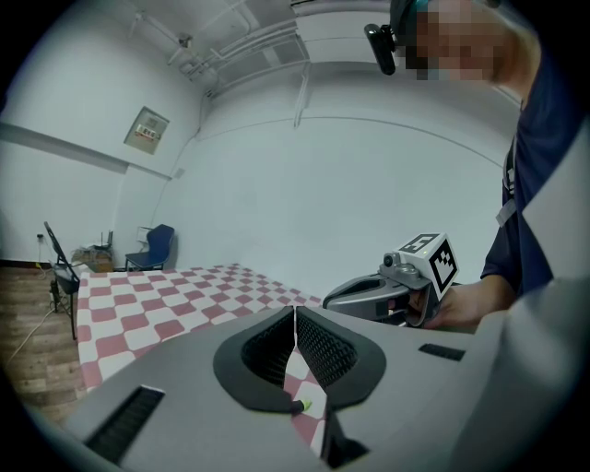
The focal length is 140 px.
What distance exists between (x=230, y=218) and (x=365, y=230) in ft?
3.628

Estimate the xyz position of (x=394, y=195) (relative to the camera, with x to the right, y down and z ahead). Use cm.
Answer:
(62.9, -25.7, 75.8)

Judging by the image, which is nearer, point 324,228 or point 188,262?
point 324,228

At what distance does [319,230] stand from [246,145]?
1.137m

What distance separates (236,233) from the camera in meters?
1.151

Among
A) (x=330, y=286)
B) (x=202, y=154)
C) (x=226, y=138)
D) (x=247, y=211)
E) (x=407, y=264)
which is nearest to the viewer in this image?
(x=407, y=264)

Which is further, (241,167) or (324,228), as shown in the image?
(241,167)

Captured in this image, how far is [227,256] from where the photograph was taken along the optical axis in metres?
1.174

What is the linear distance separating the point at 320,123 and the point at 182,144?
2.091 m

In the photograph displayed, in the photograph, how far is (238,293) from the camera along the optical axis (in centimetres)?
65.0

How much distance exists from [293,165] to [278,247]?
2.102ft

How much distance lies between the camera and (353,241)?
83.0 cm

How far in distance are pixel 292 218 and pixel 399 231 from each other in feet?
2.327

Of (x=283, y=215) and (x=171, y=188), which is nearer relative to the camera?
(x=283, y=215)

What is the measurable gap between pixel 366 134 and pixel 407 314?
1.169 meters

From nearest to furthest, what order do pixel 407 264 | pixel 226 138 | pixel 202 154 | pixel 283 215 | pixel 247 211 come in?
pixel 407 264 → pixel 283 215 → pixel 247 211 → pixel 226 138 → pixel 202 154

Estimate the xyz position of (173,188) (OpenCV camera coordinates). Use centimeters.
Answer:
(-187.8, -74.1, 169.0)

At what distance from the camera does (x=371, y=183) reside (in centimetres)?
81.1

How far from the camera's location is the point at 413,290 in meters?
0.133

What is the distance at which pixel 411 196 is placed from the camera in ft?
2.356

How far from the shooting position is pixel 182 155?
1.612 m

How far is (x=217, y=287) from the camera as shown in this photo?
63.9cm

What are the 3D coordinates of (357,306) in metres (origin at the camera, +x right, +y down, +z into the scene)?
(0.071, 0.081, 0.142)
